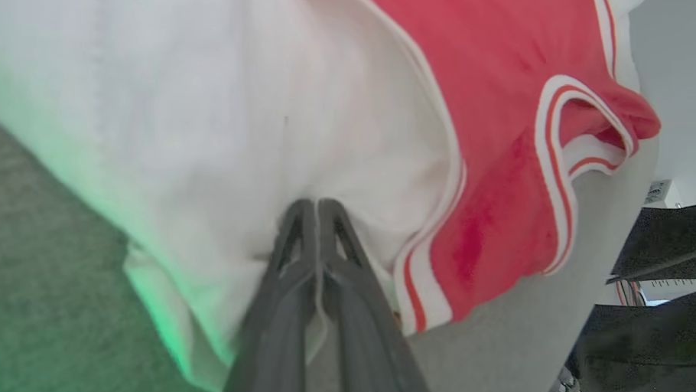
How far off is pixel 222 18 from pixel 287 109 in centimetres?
2.6

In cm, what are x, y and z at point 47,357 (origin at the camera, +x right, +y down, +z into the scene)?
(-5.5, 3.0, 6.6)

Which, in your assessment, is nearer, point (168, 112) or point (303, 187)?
point (168, 112)

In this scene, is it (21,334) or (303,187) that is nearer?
(21,334)

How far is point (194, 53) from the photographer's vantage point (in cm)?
7.5

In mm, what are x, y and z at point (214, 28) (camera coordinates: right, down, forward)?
(-29, -37, 78)

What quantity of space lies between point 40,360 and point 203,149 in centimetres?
4.8

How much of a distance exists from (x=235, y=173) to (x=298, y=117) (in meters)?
0.022

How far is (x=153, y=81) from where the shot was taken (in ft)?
0.221

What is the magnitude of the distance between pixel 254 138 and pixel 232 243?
0.99 inches

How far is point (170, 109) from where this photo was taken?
0.072 m

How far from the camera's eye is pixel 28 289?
6.3 centimetres

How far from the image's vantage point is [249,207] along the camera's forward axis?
85mm

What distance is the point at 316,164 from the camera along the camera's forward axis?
9.8 centimetres

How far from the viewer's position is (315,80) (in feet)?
0.316

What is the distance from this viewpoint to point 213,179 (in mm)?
79

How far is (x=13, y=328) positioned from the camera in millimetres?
64

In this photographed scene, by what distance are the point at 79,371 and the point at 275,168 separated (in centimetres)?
5.6

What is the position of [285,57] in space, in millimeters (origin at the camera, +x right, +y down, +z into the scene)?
(-16, -35, 92)
